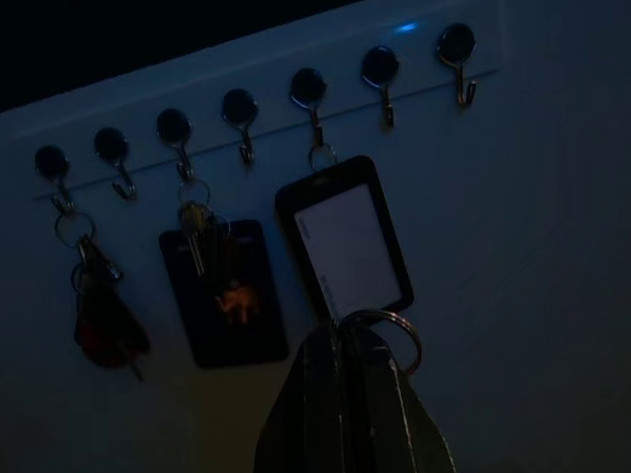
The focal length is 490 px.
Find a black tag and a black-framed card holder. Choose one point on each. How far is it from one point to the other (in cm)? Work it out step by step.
Black tag: at (227, 296), depth ≈ 27.4 cm
Black-framed card holder: at (344, 235), depth ≈ 26.6 cm
Offset in the image plane ≈ 7.2 cm
Depth offset = 27.4 - 26.6 = 0.8 cm
Total distance = √(offset in the image plane² + depth offset²) = √(7.2² + 0.8²) = 7.2 cm
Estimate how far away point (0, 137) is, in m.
0.26
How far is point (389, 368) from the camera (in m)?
0.09
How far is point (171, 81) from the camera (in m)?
0.24
